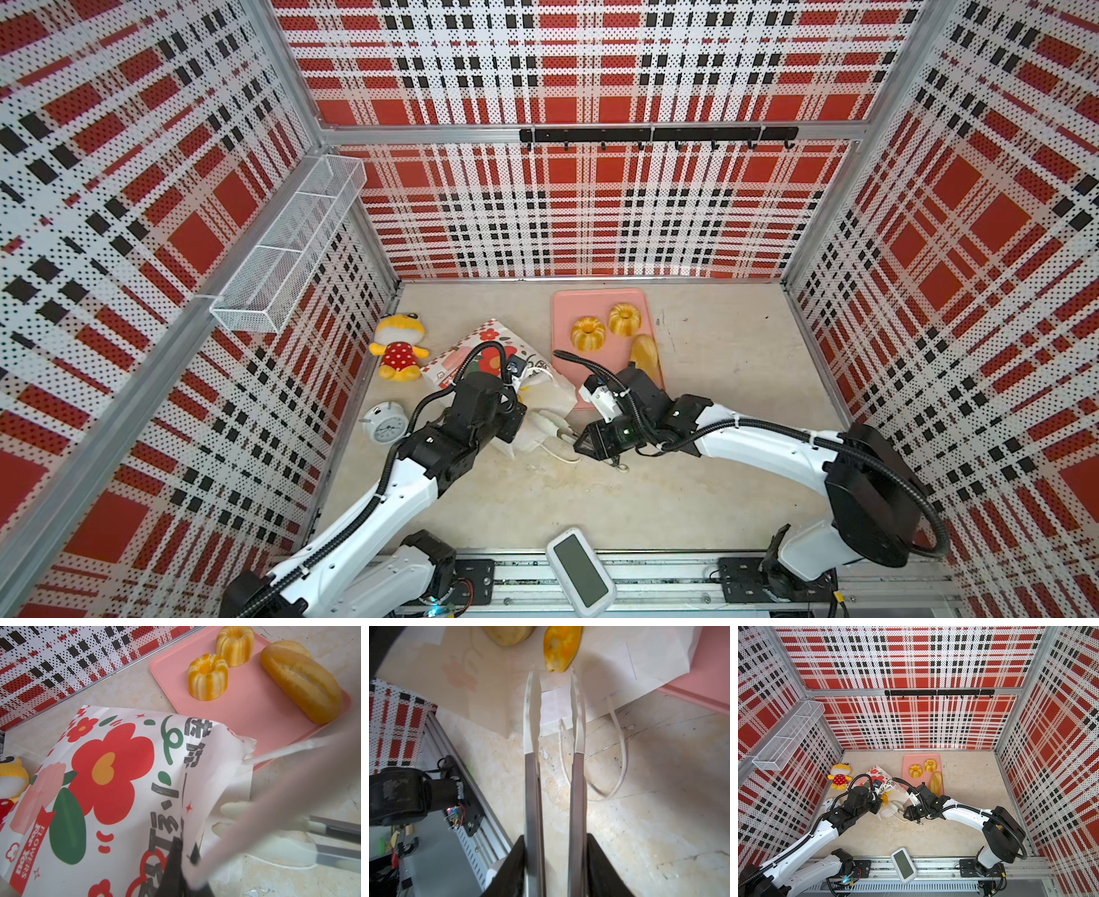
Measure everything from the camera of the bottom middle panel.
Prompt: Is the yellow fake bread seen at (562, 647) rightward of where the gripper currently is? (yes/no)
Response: Yes

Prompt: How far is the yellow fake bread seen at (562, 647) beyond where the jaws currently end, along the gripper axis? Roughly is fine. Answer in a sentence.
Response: Moving straight along its axis, the tool tip reaches the level of the yellow fake bread seen at (562, 647) after 16 centimeters.

